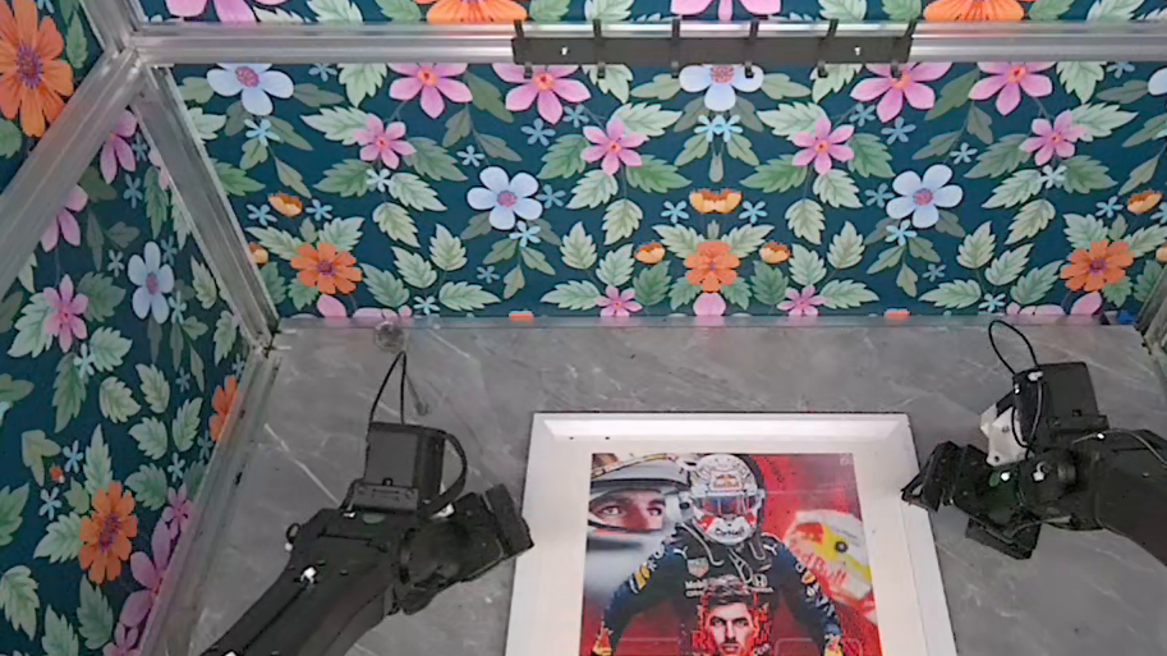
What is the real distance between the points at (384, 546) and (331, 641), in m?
0.080
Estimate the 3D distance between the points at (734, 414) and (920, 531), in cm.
25.9
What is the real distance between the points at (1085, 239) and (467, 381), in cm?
78.9
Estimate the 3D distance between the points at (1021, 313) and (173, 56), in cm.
105.1
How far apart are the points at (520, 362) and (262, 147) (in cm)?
38.3
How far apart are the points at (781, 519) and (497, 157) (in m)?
0.522
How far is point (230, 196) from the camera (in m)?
1.110
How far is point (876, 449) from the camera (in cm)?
107.1
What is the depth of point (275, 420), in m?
1.132
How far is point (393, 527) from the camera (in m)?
0.654
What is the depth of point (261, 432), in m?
1.133
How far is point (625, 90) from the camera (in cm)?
101.1
